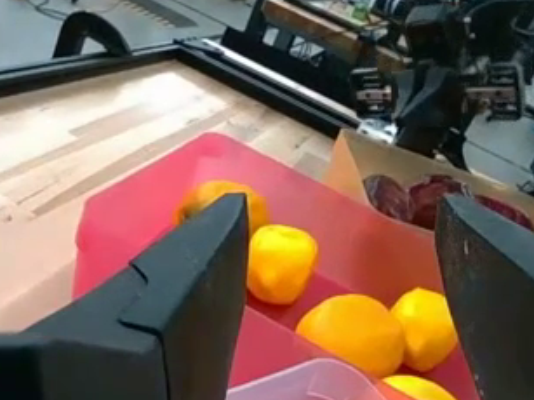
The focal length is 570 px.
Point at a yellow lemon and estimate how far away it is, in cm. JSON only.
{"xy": [350, 326], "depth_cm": 32.3}
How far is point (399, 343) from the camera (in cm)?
34.3
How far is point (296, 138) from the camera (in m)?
0.72
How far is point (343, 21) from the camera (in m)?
1.93
